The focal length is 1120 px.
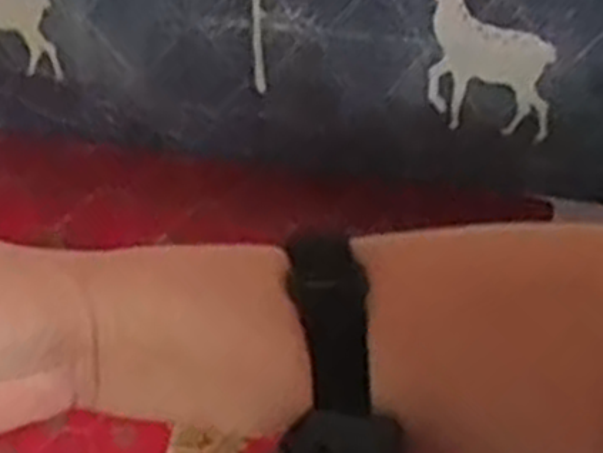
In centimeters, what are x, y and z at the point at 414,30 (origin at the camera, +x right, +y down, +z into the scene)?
(13.7, -23.8, 139.5)

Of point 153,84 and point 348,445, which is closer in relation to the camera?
point 348,445

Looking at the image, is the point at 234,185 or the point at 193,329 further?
the point at 234,185

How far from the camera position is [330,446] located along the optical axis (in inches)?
15.38

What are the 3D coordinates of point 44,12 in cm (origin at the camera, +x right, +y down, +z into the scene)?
(-33.3, -27.8, 146.6)

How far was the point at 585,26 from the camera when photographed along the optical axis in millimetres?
1380

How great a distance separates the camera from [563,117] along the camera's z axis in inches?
55.39

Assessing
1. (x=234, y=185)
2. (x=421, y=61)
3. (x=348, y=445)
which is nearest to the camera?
(x=348, y=445)

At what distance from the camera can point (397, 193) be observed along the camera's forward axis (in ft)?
5.00

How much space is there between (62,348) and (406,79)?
1.09 metres

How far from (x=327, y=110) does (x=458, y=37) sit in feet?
0.65

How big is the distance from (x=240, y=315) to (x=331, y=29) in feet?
3.45

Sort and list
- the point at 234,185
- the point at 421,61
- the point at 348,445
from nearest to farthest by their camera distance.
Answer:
the point at 348,445, the point at 421,61, the point at 234,185

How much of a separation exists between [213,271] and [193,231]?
1.10 m

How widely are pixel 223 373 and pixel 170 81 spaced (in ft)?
3.72

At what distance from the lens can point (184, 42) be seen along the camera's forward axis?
146.2 cm

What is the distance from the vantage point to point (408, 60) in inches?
55.80

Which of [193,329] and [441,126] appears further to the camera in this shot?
[441,126]

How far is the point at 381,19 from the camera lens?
1394mm

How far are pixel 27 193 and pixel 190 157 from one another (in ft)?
0.83

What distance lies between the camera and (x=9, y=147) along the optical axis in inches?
68.31

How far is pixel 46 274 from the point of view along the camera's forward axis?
0.38 m

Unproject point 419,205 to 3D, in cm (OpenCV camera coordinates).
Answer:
(15.8, -2.7, 152.2)
